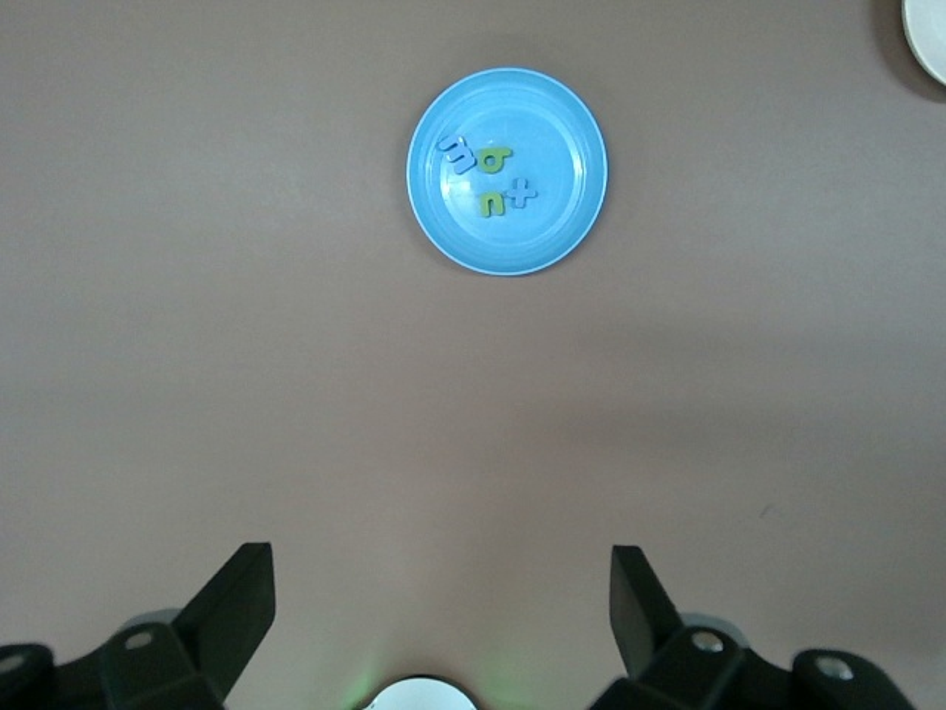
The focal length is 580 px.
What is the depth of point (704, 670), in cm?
9.7
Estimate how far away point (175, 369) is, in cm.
64.3
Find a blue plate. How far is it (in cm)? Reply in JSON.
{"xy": [507, 161], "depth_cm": 58.4}
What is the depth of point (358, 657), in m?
0.71
